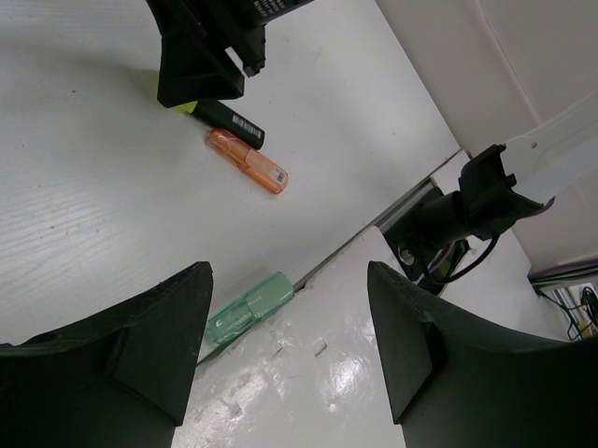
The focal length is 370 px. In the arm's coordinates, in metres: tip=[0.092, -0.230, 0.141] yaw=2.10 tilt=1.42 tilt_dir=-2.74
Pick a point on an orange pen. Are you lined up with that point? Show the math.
Orange pen: pixel (263, 170)
Spot straight below the gripper: (166, 329)
Gap right in the picture ≈ 0.062 m
Gap up in the picture ≈ 0.153 m
Picture right, in the arm's axes = (cos(yaw), sin(yaw)) = (cos(2.10), sin(2.10)) = (-0.505, 0.863)
Picture up, in the arm's axes = (-sin(yaw), cos(yaw)) = (-0.863, -0.505)
Move = gap right × picture right + gap up × picture up = 0.062 × (-0.505, 0.863) + 0.153 × (-0.863, -0.505) = (-0.163, -0.024) m
New position = tip + move = (0.092, -0.230) + (-0.163, -0.024) = (-0.071, -0.254) m
Length of the move = √((-0.163)² + (-0.024)²) = 0.165 m
Lined up (within 0.02 m)? 0.165 ≥ 0.02, so no
